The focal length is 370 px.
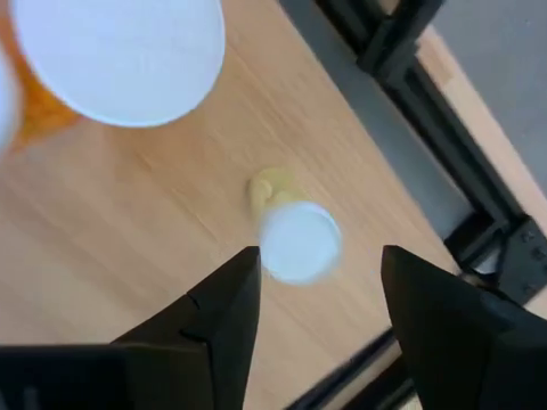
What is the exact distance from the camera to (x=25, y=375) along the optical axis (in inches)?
1.44

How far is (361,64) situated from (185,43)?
0.120 metres

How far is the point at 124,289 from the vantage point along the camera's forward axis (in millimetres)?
177

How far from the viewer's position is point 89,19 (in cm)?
8.3

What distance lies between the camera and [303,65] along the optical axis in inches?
6.14

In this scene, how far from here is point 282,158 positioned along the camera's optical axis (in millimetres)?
168

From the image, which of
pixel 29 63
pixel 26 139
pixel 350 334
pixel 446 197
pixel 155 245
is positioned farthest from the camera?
pixel 446 197

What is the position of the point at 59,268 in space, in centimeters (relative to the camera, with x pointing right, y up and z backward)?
(-9.5, -2.8, -16.9)

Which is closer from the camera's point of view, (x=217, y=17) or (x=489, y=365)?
(x=489, y=365)

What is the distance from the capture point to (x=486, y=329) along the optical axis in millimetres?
60

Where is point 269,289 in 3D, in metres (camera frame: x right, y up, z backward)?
(-0.002, -0.043, -0.190)

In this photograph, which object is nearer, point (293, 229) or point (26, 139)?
point (293, 229)

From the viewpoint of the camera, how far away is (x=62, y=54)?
0.084 meters

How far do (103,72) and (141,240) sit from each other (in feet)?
0.324

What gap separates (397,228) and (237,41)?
0.386 ft

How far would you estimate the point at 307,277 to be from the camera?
118 millimetres

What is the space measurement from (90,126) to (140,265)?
65 millimetres

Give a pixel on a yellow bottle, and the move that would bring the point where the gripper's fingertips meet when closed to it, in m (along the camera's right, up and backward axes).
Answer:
[298,240], offset (-0.009, 0.007, -0.006)
